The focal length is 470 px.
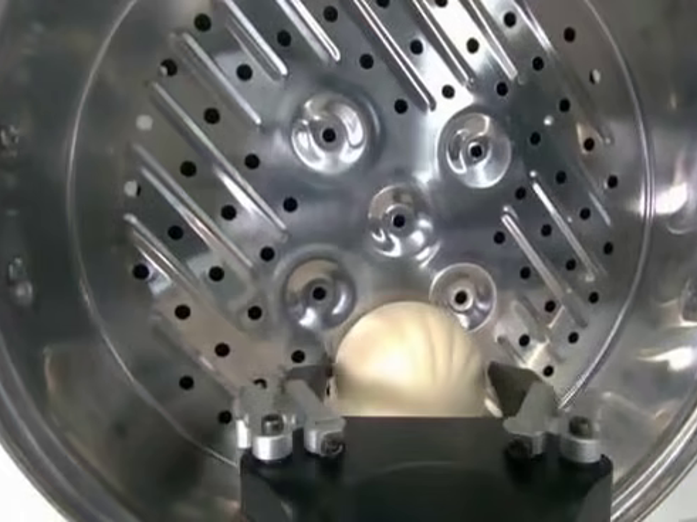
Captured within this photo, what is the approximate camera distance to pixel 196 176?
0.20m

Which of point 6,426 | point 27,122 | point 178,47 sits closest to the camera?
point 6,426

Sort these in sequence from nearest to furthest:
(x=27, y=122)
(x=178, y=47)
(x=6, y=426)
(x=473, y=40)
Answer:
(x=6, y=426), (x=27, y=122), (x=178, y=47), (x=473, y=40)

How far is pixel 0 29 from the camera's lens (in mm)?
136

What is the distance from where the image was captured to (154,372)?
204 millimetres

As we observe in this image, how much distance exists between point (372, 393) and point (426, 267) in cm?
6.6

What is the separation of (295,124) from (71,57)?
3.24 inches

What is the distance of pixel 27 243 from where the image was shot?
16.8 centimetres

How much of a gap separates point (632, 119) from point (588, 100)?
1.09 inches

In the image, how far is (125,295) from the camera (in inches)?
7.87

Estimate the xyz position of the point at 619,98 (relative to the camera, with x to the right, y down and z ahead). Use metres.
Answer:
(0.141, -0.085, 0.230)

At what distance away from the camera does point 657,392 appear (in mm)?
201

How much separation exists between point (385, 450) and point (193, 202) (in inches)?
5.07

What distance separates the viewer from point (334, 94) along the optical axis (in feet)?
0.68

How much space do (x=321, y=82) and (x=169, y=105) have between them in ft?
0.21

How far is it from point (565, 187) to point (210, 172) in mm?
174

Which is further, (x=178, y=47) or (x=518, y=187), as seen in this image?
(x=518, y=187)

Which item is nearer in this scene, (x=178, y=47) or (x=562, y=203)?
(x=178, y=47)

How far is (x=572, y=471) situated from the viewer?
134 mm

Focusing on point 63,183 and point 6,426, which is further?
point 63,183

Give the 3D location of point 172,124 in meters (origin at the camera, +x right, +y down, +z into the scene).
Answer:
(-0.072, -0.056, 0.198)

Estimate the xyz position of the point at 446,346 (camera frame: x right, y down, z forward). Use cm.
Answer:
(4.9, 4.3, 22.8)

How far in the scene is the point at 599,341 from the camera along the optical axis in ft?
0.81
